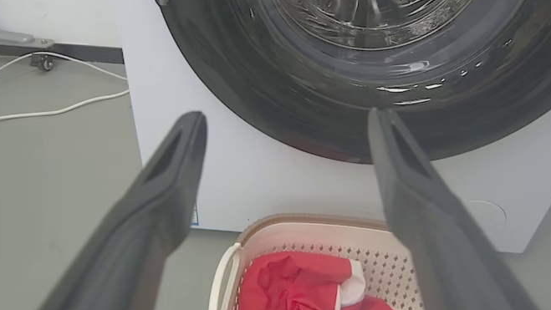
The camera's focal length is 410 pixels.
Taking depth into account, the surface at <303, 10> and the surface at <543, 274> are 59.2cm apart.
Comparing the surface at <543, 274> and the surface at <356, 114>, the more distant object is the surface at <543, 274>.
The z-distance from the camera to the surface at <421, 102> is 46.6cm.
